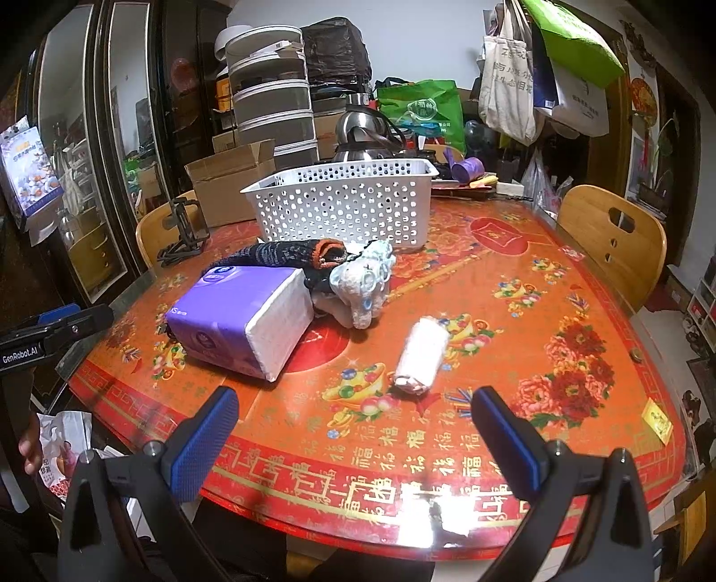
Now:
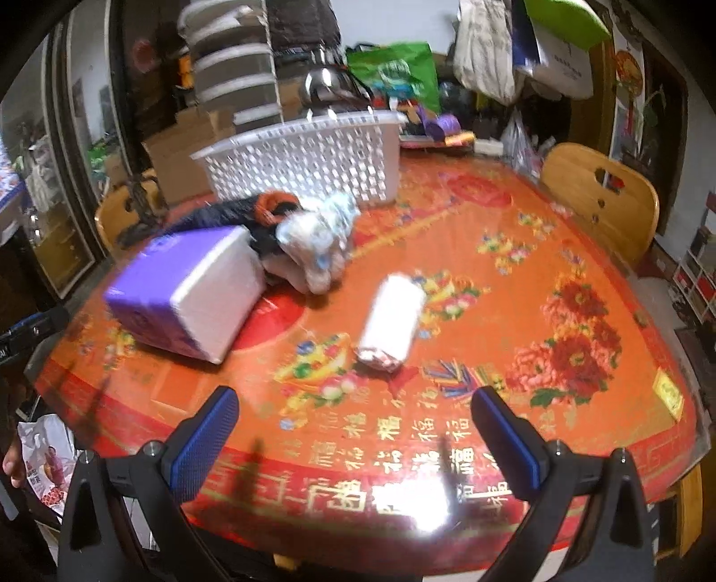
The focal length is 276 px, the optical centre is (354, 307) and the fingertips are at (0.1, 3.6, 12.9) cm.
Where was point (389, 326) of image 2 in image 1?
[420, 359]
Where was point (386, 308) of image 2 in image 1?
[416, 344]
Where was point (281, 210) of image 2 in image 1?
[332, 256]
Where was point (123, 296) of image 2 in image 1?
[189, 317]
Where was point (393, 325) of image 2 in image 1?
[422, 358]
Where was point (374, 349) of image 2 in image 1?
[407, 377]
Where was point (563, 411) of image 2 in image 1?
[556, 432]
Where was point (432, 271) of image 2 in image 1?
[454, 313]
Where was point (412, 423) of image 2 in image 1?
[434, 436]
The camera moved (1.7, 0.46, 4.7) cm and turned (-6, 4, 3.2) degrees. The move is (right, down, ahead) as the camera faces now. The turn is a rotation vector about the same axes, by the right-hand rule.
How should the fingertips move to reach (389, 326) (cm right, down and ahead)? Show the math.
Match in image 1: (420, 359)
Lens distortion: too large to triangulate
Depth ≈ 17.7 cm
Right of the camera = (x - centre x) × depth / focal length = (389 - 354) × 17.7 / 276 = 2.2 cm
Down from the camera = (y - centre y) × depth / focal length = (326 - 307) × 17.7 / 276 = 1.2 cm
From the fingertips = (right, down, depth) - fingertips = (2.2, 1.2, 17.7) - (0.1, 3.6, 12.9) = (2.1, -2.4, 4.8) cm
Between the fingers? no
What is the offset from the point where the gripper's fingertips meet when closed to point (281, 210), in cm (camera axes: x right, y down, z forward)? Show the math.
Match in image 1: (332, 256)
Lens distortion: too large to triangulate
Depth ≈ 22.4 cm
Right of the camera ≈ -6.4 cm
Down from the camera ≈ -8.5 cm
From the fingertips = (right, down, depth) - fingertips = (-6.4, -8.5, 22.4) - (0.1, 3.6, 12.9) = (-6.5, -12.1, 9.5) cm
Between the fingers? no
